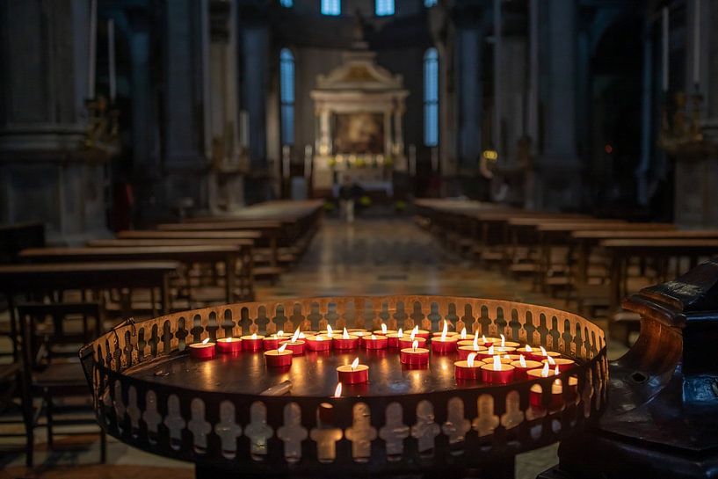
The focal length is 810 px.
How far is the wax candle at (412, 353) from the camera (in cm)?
211.5
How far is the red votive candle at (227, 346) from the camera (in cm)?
234.6
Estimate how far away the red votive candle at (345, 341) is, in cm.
238.1
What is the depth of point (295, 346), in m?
2.30
